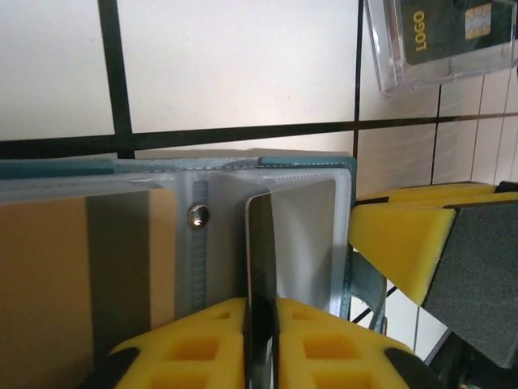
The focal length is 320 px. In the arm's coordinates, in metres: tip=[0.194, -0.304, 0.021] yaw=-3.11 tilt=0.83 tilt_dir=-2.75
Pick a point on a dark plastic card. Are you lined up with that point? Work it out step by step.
Dark plastic card: at (441, 28)
Going straight down, the gripper lands at: (262, 313)
Error right in the picture ≈ 0.092 m
Error up in the picture ≈ 0.093 m
Picture right, in the arm's axes = (cos(yaw), sin(yaw)) = (cos(-3.11), sin(-3.11)) = (-1.000, -0.032)
Picture up, in the arm's axes = (-sin(yaw), cos(yaw)) = (0.032, -1.000)
Move = error right × picture right + error up × picture up = 0.092 × (-1.000, -0.032) + 0.093 × (0.032, -1.000) = (-0.089, -0.096) m
New position = tip + move = (0.194, -0.304) + (-0.089, -0.096) = (0.105, -0.400) m
Distance to move = √((-0.089)² + (-0.096)²) = 0.131 m
Lined up (within 0.02 m)? 0.131 ≥ 0.02, so no
